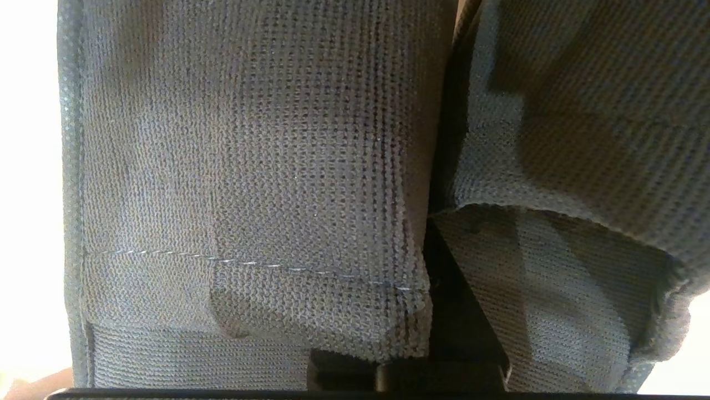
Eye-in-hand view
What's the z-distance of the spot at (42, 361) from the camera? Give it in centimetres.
I'd estimate 46.1 cm.

